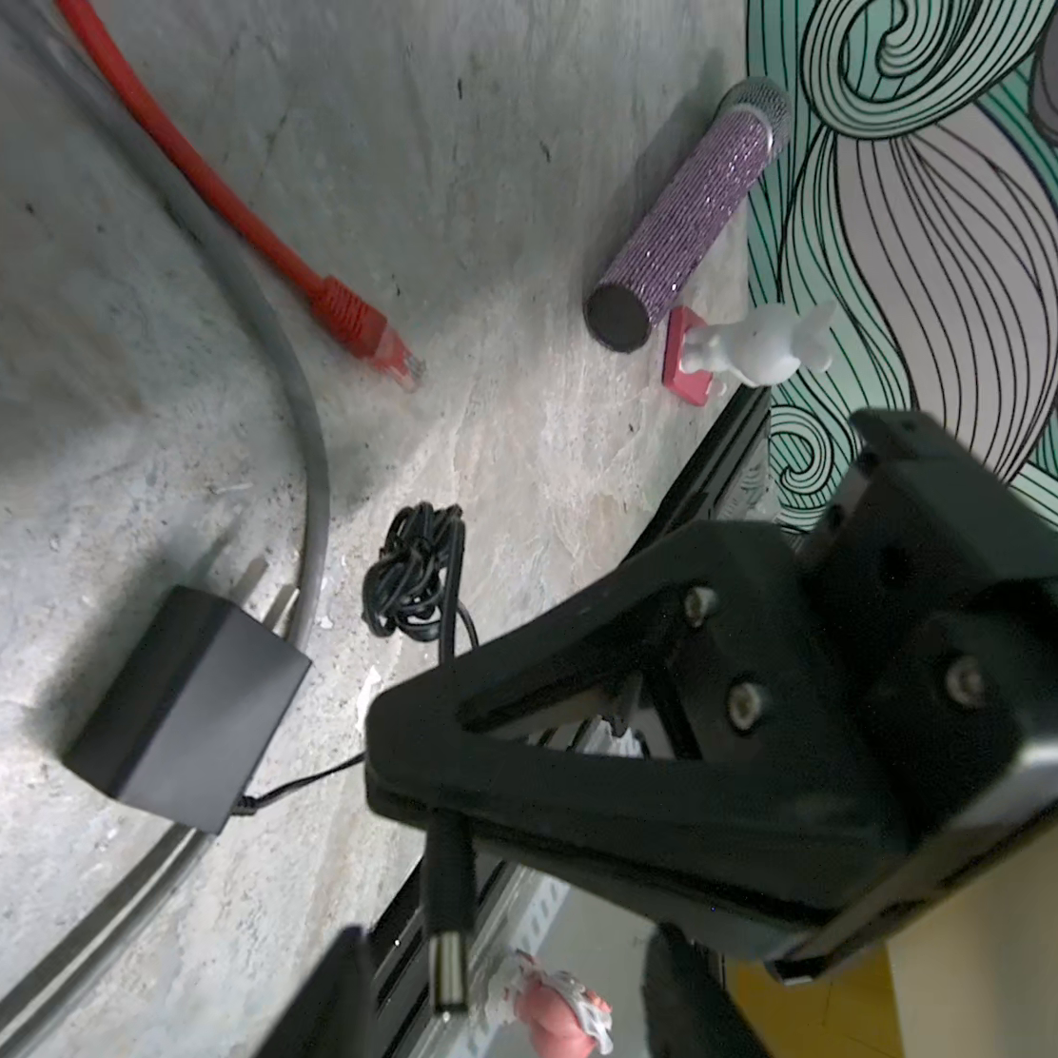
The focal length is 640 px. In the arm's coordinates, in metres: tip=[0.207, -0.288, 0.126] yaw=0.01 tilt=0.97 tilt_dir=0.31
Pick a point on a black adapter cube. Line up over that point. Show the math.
Black adapter cube: at (169, 747)
Where the gripper would land: (154, 764)
Offset right in the image ≈ 0.004 m
Offset up in the image ≈ 0.003 m
Image right, in the arm's axes = (cos(yaw), sin(yaw)) = (cos(0.01), sin(0.01)) = (1.000, 0.010)
Image up, in the arm's axes = (-sin(yaw), cos(yaw)) = (-0.010, 1.000)
Move = offset right × image right + offset up × image up = 0.004 × (1.000, 0.010) + 0.003 × (-0.010, 1.000) = (0.004, 0.003) m
New position = tip + move = (0.207, -0.288) + (0.004, 0.003) = (0.211, -0.285) m
Length of the move = √(0.004² + 0.003²) = 0.005 m
Lined up to begin with (within 0.02 m)? 0.005 < 0.02, so yes
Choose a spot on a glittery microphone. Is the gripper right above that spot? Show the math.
Glittery microphone: at (638, 287)
Where the gripper would land: (154, 764)
Offset right in the image ≈ 0.239 m
Offset up in the image ≈ 0.135 m
Image right, in the arm's axes = (cos(yaw), sin(yaw)) = (cos(0.01), sin(0.01)) = (1.000, 0.010)
Image up, in the arm's axes = (-sin(yaw), cos(yaw)) = (-0.010, 1.000)
Move = offset right × image right + offset up × image up = 0.239 × (1.000, 0.010) + 0.135 × (-0.010, 1.000) = (0.238, 0.137) m
New position = tip + move = (0.207, -0.288) + (0.238, 0.137) = (0.445, -0.151) m
Length of the move = √(0.238² + 0.137²) = 0.275 m
Lined up (within 0.02 m)? 0.275 ≥ 0.02, so no
